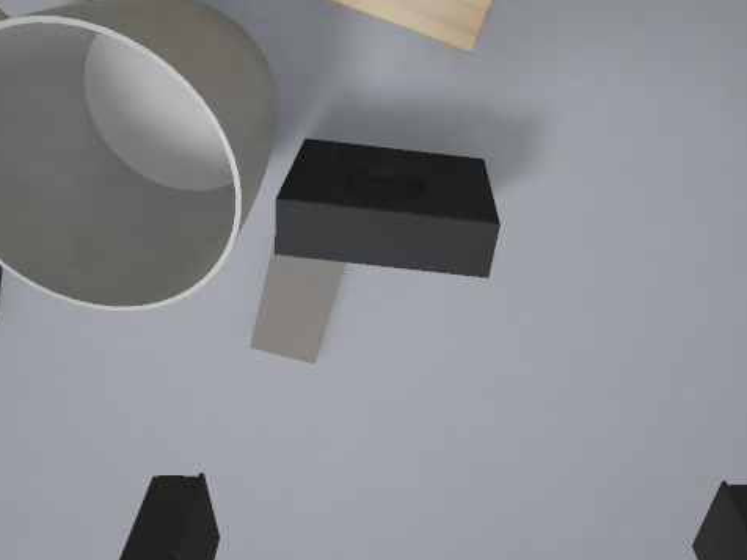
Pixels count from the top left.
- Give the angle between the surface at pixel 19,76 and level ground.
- 86 degrees
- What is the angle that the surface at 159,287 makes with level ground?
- 89 degrees
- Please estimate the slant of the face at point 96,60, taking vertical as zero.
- 89 degrees
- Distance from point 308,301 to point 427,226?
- 0.096 m
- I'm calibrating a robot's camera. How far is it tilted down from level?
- 59 degrees
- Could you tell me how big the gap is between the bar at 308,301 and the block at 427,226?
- 0.020 m
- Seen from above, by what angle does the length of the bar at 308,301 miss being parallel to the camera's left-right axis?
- 74 degrees
